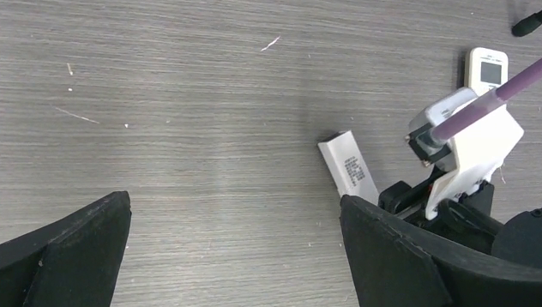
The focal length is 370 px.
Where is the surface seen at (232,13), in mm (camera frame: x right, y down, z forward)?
(-38, -136, 357)

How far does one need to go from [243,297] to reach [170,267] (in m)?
0.077

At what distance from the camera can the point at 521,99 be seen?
1.555ft

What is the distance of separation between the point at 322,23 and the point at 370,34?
0.056 meters

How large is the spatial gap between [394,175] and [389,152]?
1.00 inches

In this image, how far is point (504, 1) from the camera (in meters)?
0.470

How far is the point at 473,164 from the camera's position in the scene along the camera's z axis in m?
0.235

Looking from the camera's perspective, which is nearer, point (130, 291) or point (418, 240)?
point (418, 240)

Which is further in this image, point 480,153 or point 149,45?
point 149,45

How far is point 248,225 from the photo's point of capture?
0.355m

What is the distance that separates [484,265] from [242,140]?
287 mm

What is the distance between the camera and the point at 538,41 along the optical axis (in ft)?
1.594

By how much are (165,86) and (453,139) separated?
236 mm

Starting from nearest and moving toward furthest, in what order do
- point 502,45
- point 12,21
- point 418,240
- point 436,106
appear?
point 418,240, point 436,106, point 12,21, point 502,45

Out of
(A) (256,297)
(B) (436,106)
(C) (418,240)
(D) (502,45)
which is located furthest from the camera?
(D) (502,45)

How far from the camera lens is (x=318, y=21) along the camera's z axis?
15.23 inches

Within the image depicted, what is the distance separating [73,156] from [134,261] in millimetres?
106

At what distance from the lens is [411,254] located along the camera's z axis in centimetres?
9.3

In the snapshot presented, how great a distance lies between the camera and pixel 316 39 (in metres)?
0.385

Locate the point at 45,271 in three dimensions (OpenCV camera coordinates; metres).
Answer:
(-0.052, 0.027, 0.081)

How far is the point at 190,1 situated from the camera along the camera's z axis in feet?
1.127

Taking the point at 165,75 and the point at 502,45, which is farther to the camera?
the point at 502,45

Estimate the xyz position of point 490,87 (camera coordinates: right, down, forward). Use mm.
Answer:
(241, -73, 429)
